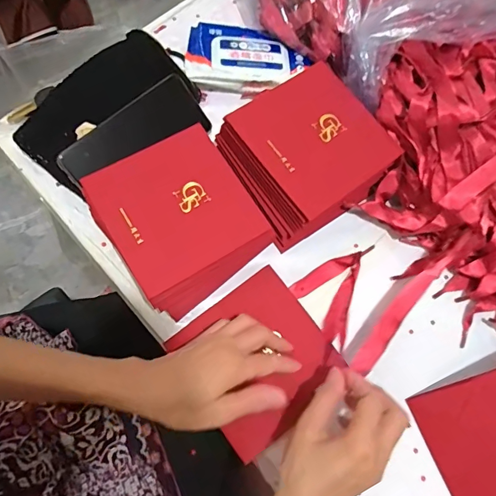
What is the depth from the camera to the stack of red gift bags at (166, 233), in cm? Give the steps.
Edges: (122, 159), (211, 294)
True size parallel to the image plane ≈ 17.0 cm
Size in pixels = sqrt((211 - 122)^2 + (294 - 159)^2) = 162 px
Focal length ≈ 420 px
Depth = focal length * true size / size in pixels = 420 * 17.0 / 162 = 44.1 cm
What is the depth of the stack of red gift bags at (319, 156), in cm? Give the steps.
Edges: (246, 190), (368, 111)
True size parallel to the image plane ≈ 16.1 cm
Size in pixels = sqrt((368 - 246)^2 + (190 - 111)^2) = 145 px
Depth = focal length * true size / size in pixels = 420 * 16.1 / 145 = 46.6 cm
